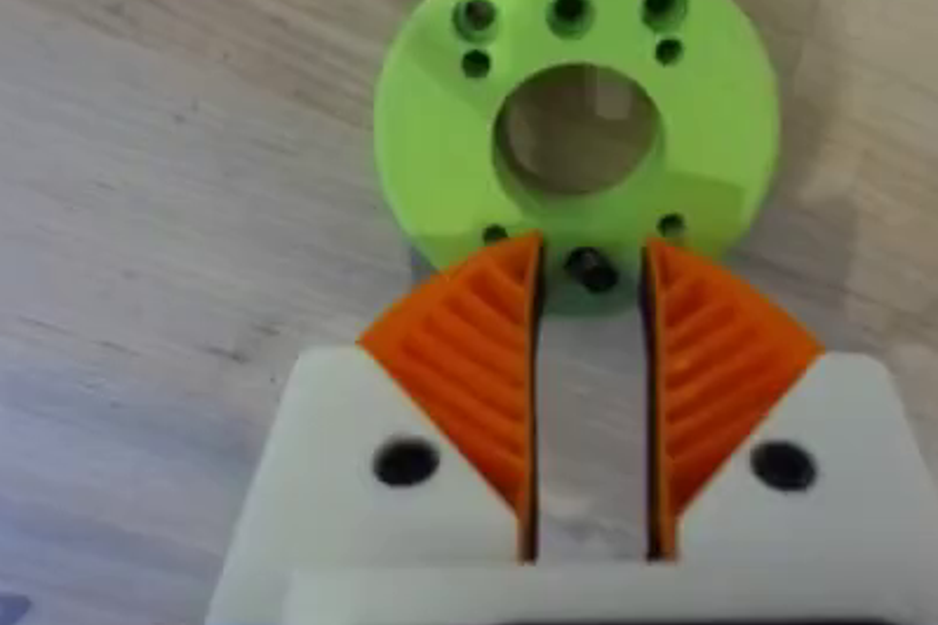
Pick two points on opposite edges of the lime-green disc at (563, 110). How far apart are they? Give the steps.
Real span ≈ 9.1 cm
Endpoints: (390, 47), (767, 186)
Apparent span = sqrt((767 - 390)^2 + (186 - 47)^2) = 402 px
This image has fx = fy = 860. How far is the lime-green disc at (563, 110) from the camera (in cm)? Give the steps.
Distance from the camera = focal length * real span / apparent span = 860 * 9.1 / 402 = 19.5 cm
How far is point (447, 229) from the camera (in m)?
0.200
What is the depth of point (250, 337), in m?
0.229
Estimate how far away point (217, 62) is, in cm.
19.8
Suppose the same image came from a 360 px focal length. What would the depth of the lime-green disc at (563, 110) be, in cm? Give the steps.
Distance from the camera = focal length * real span / apparent span = 360 * 9.1 / 402 = 8.1 cm
